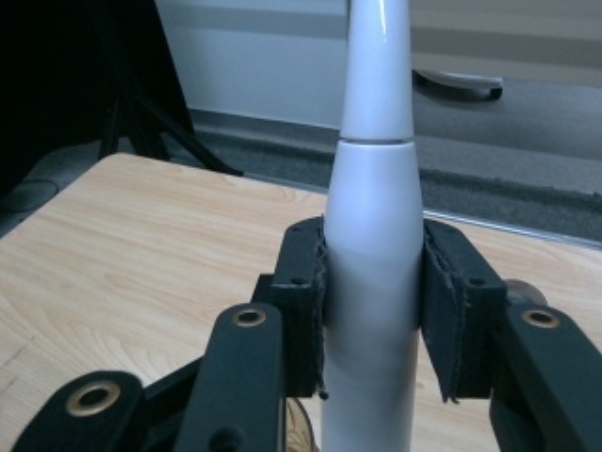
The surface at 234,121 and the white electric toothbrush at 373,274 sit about 158 cm from each other.
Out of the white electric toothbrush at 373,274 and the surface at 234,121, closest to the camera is the white electric toothbrush at 373,274.
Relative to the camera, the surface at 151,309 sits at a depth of 39 cm.
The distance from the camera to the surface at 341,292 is 9 cm.
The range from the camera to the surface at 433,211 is 120 cm.
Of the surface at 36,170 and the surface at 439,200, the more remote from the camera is the surface at 36,170.
